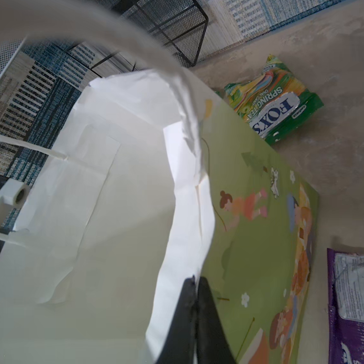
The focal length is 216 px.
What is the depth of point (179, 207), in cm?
11.6
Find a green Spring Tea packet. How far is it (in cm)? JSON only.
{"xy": [274, 109], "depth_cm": 34.2}
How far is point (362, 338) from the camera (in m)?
0.191
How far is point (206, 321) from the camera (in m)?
0.069
